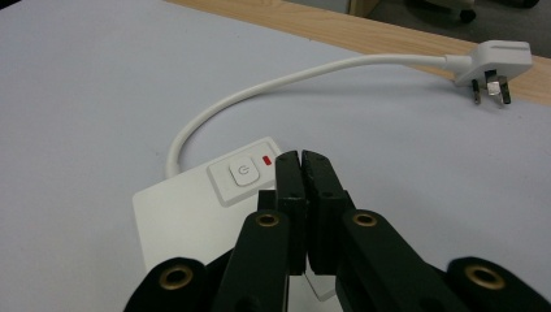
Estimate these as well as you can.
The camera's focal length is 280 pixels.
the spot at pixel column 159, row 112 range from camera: 22.5 centimetres.
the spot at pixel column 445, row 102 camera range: 20.5 centimetres.
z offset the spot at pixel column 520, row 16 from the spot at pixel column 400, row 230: 119.1 centimetres.
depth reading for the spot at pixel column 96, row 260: 15.5 centimetres.
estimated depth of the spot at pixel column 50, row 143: 21.4 centimetres.
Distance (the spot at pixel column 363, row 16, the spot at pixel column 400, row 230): 151.2 centimetres.
